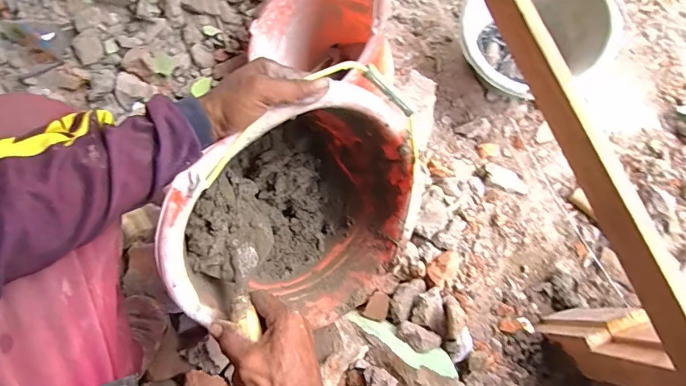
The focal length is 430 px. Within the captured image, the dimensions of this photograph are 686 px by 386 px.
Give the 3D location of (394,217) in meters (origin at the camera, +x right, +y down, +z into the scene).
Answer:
(0.064, 0.030, 0.527)

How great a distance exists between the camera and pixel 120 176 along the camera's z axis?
0.34 meters

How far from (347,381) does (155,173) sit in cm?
42.8

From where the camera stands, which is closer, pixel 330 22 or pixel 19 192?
pixel 19 192

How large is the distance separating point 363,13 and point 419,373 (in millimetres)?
591

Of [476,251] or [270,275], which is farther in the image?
[476,251]

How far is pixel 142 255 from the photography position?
716 millimetres

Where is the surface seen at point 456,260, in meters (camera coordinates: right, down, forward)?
(0.197, 0.116, 0.735)

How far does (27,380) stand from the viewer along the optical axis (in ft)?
1.12

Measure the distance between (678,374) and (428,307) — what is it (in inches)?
12.90

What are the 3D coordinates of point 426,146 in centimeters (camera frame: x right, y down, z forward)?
(15.8, -8.8, 80.9)

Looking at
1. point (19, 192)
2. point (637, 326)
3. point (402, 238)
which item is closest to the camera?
point (19, 192)

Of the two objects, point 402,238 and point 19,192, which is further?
point 402,238

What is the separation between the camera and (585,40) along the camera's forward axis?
0.81 meters

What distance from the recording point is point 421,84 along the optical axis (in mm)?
772

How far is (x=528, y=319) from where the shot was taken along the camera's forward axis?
0.80 m

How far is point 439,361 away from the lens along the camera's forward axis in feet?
2.12

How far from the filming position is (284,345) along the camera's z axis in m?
0.38

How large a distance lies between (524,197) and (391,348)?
0.39 m

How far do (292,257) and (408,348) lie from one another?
22.9 centimetres

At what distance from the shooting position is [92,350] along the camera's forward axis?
0.39 metres

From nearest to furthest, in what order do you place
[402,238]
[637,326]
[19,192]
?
[19,192] → [402,238] → [637,326]

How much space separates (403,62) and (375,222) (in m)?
0.43
